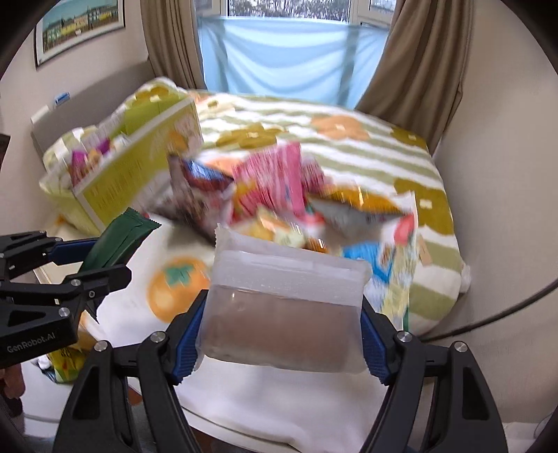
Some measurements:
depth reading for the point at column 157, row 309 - 0.219 m
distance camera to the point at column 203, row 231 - 0.261 m
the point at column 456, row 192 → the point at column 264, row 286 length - 1.032 m
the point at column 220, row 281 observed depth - 0.097 m
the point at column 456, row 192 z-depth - 0.699 m
